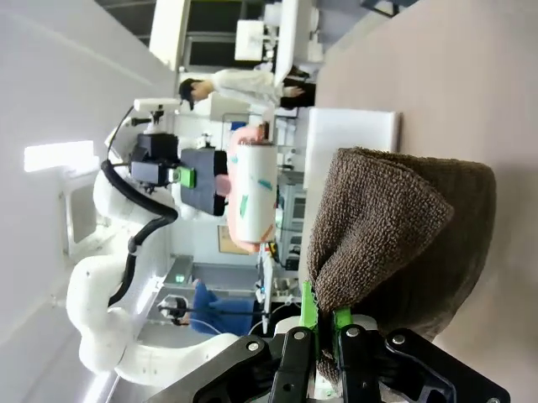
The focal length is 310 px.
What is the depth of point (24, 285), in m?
1.659
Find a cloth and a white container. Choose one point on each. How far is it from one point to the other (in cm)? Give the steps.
Cloth: at (402, 231), depth ≈ 10.8 cm
White container: at (255, 184), depth ≈ 29.4 cm
Difference across the image ≈ 6.9 cm
Depth difference = 29.4 − 10.8 = 18.6 cm
Total distance = √(difference across the image² + depth difference²) = √(6.9² + 18.6²) = 19.8 cm
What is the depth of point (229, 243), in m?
3.020
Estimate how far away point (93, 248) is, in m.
2.745
